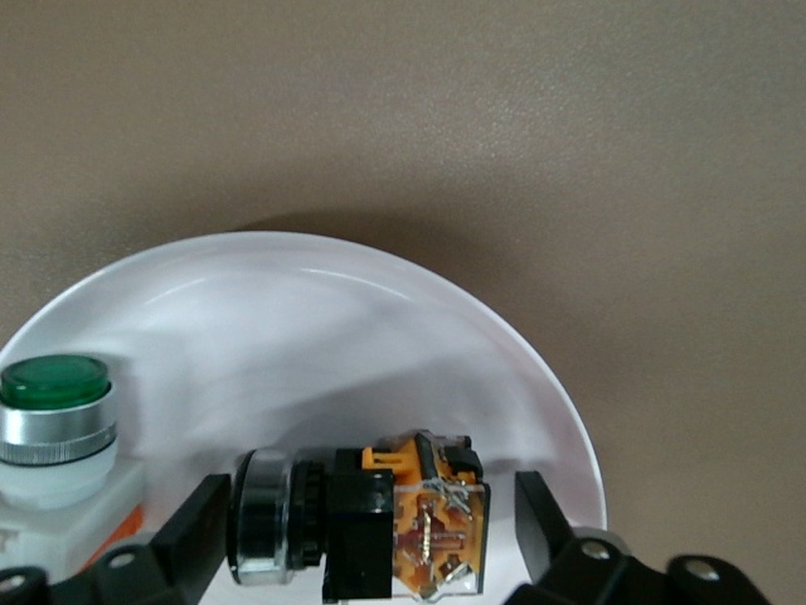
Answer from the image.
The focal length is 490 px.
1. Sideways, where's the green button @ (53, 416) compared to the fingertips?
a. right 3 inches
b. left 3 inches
b.
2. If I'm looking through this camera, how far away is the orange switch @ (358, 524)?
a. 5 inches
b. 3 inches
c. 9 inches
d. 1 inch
a.
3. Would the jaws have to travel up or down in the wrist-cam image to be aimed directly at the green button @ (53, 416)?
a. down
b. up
b.
